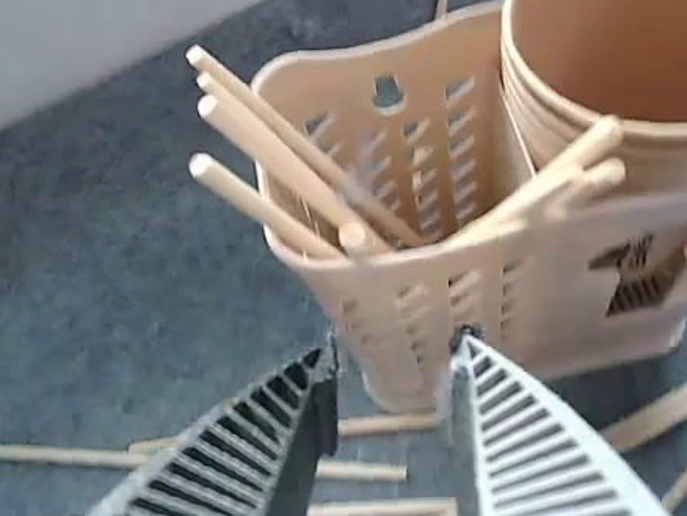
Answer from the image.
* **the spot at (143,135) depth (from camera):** 42.5 cm.
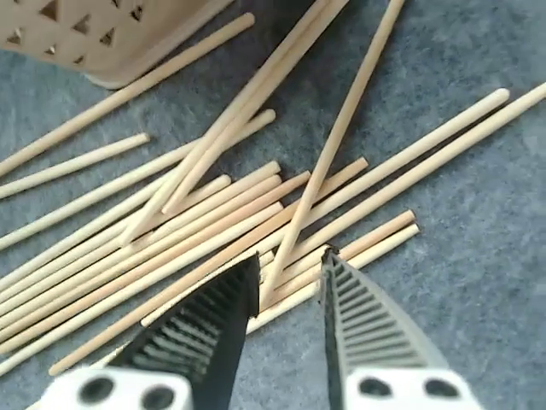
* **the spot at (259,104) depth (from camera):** 17.1 cm.
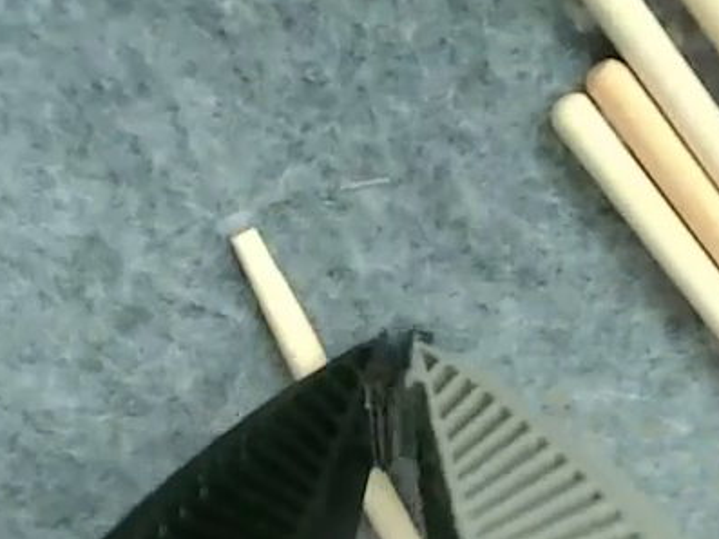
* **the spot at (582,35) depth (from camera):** 10.0 cm.
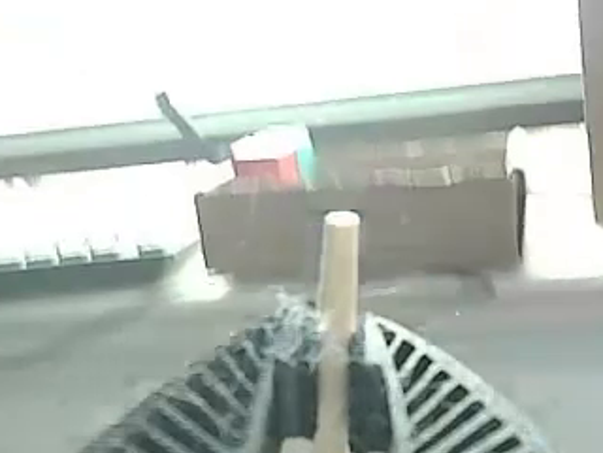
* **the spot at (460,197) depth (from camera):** 43.4 cm.
